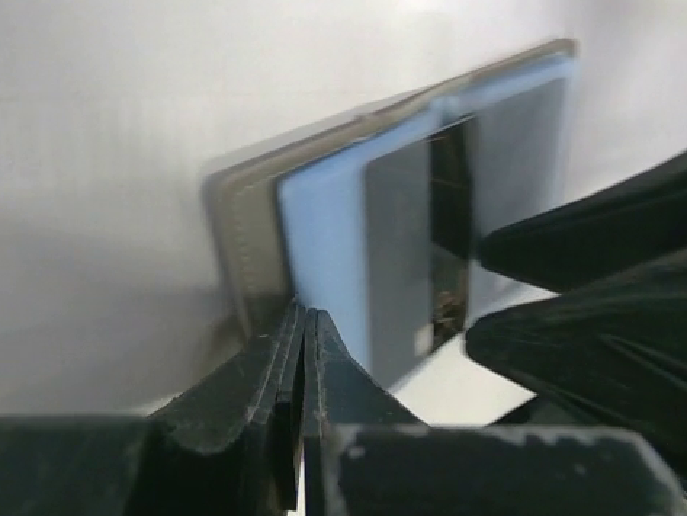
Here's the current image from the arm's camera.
[request] Depth ordering question: the spot at pixel <664, 90> in front of the spot at pixel <50, 393> relative to the camera? (Y/N)
[reply] N
[request] Give the 3D distance separating the spot at pixel <3, 343> and the spot at pixel <23, 380>. I need it in cm.
[reply] 1.1
[request] Need depth of the spot at pixel <23, 380> from the camera. I need it in cm.
[reply] 12.2
[request] Give the depth of the spot at pixel <581, 86> relative to the camera. I need it in cm.
[reply] 23.4
[request] Could you estimate how far the spot at pixel <347, 188> is from the camera (cm)?
[reply] 15.4
